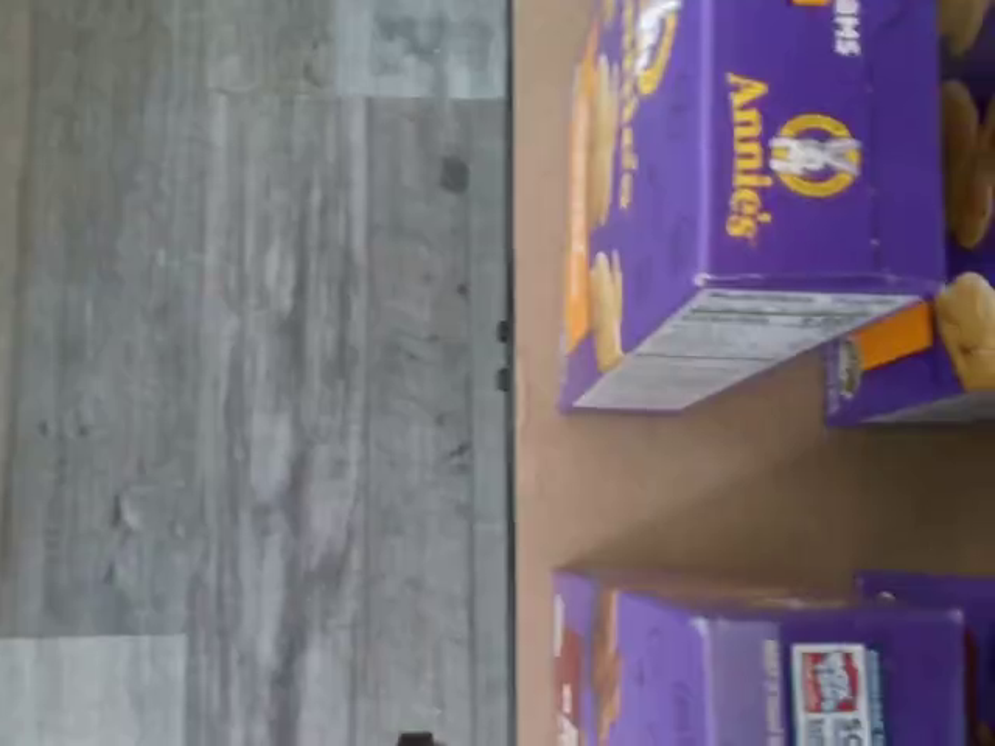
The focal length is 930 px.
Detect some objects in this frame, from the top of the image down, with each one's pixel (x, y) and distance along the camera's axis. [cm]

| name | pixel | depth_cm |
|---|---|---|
| purple cracker box | [756, 184] | 17.1 |
| purple cracker box | [904, 367] | 30.9 |
| purple cracker box | [642, 661] | 19.9 |

